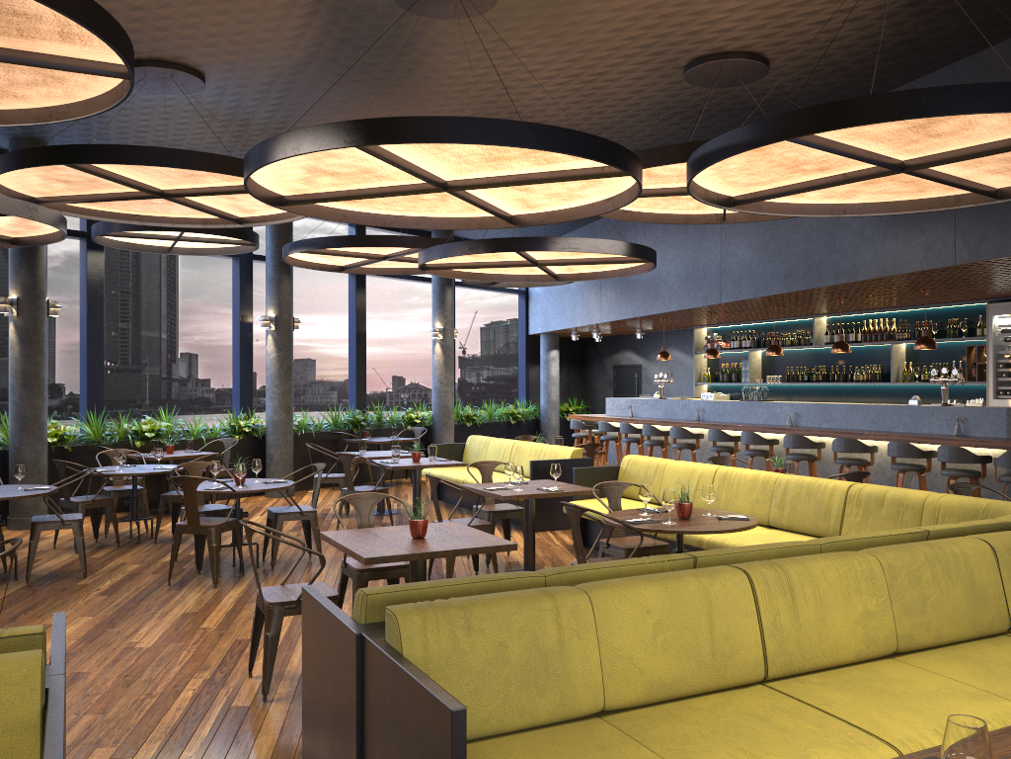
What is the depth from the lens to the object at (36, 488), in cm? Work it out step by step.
Edge pixels: (19, 487), (51, 488)
Physical size across the line of sight ~ 27.6 cm
Size in pixels = sqrt((51 - 19)**2 + (488 - 487)**2) = 32 px
Focal length ~ 880 px
Depth = focal length * physical size / size in pixels = 880 * 27.6 / 32 = 759.0 cm
